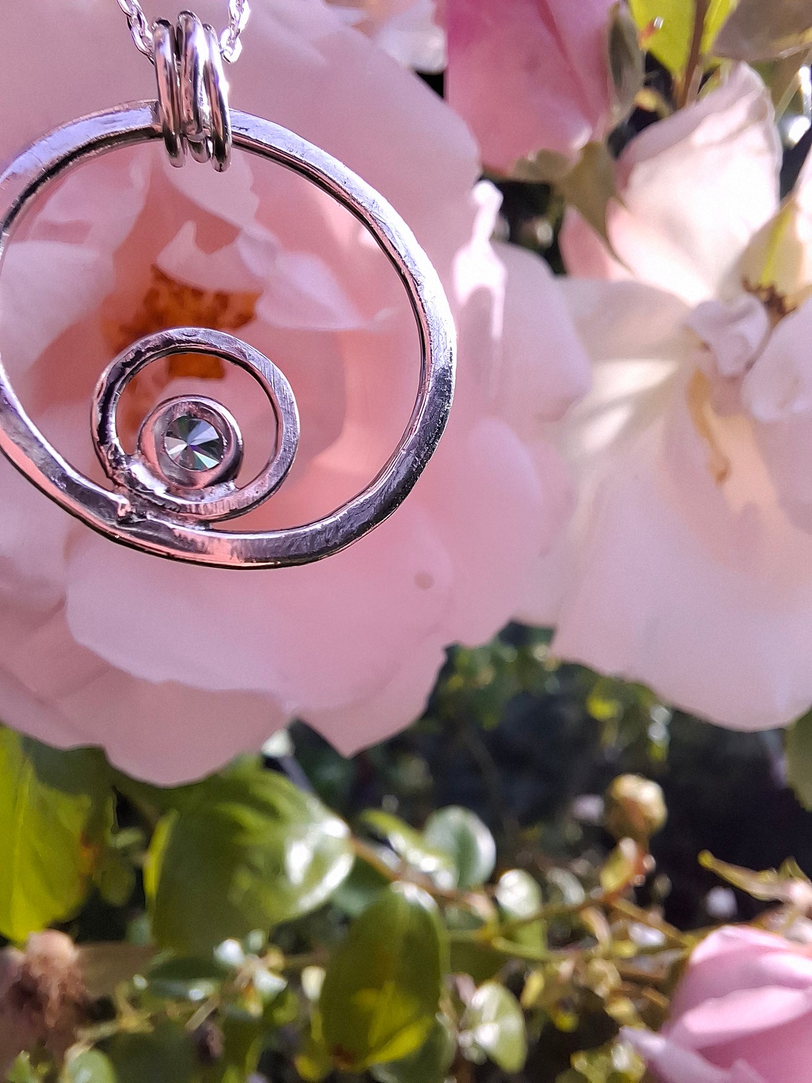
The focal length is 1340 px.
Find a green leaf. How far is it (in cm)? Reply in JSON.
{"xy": [241, 858], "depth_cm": 19.4}
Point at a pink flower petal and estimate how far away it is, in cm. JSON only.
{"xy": [692, 195], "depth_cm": 18.1}
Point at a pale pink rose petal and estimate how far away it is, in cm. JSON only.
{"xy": [265, 615], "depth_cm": 16.0}
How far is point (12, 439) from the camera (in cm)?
13.4
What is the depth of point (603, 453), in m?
0.187
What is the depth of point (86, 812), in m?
0.185
